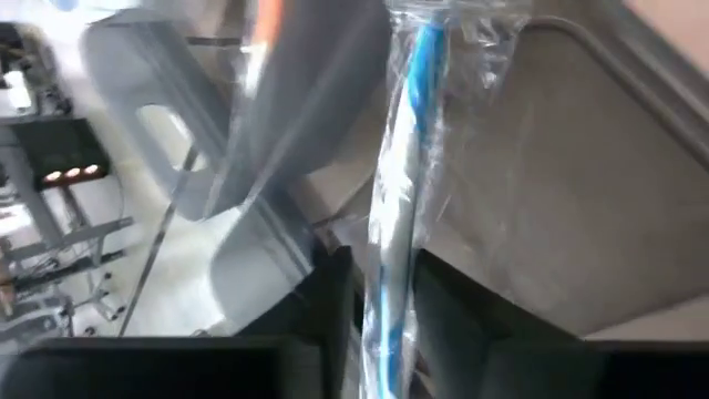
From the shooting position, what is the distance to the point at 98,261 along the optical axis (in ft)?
11.022

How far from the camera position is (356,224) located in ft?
0.742

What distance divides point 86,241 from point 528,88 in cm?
370.0

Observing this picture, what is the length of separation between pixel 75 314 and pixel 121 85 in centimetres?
421.5

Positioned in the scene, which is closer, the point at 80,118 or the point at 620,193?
the point at 620,193

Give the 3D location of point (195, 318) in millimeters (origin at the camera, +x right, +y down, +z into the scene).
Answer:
(-1259, 901, 2776)

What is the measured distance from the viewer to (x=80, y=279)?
349.2 centimetres

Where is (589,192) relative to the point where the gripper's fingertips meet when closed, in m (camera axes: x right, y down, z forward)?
(0.084, -0.023, 0.034)

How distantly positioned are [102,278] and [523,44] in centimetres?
446.4

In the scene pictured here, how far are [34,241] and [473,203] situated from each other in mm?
3764

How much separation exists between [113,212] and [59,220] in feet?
1.520

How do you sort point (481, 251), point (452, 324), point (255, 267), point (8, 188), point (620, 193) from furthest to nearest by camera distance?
point (8, 188) > point (255, 267) > point (481, 251) > point (620, 193) > point (452, 324)

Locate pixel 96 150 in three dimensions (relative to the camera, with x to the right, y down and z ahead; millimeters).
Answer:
(-2252, -456, 3070)

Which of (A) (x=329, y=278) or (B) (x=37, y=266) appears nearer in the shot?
(A) (x=329, y=278)

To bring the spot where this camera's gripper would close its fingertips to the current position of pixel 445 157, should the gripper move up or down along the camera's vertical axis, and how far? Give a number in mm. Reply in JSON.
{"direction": "up", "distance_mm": 41}

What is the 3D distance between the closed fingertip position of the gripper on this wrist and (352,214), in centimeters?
11.7

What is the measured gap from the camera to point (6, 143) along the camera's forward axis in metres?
2.786

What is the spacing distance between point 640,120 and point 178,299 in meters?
3.258

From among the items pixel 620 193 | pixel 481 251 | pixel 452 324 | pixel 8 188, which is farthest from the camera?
pixel 8 188

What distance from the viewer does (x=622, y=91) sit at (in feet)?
0.419

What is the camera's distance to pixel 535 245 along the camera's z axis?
0.163 m

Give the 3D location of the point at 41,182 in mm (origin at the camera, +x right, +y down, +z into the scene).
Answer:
(-2522, -164, 2831)

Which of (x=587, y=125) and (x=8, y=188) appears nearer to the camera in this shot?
(x=587, y=125)

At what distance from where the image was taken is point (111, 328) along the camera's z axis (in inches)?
138.02

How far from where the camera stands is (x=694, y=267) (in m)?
0.129

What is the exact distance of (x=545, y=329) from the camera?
0.197 ft

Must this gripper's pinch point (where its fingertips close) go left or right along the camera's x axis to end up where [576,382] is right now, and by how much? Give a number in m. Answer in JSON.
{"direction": "right", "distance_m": 0.016}
